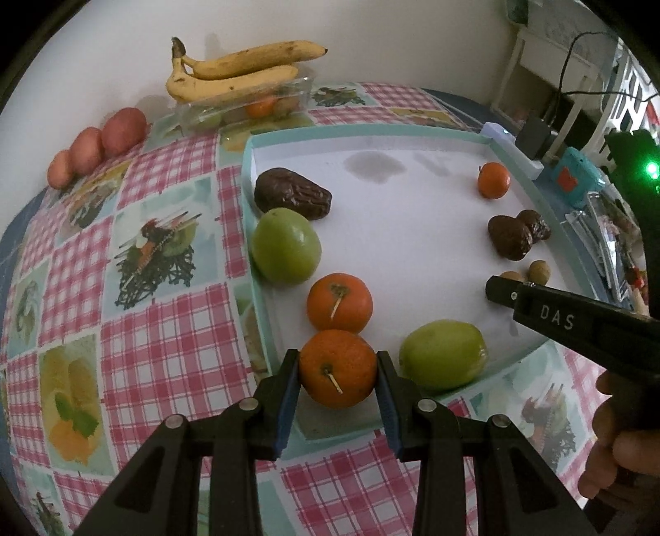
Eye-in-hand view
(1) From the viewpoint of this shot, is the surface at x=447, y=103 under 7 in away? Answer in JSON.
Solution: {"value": false}
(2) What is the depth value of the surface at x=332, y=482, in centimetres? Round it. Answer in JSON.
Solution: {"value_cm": 11}
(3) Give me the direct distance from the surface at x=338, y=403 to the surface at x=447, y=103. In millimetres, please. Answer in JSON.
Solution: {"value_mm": 537}
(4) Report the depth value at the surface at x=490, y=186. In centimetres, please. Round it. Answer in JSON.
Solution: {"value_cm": 20}
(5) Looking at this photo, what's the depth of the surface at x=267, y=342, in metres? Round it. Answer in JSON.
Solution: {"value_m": 0.12}
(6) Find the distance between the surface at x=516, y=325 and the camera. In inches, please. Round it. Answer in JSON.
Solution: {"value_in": 6}
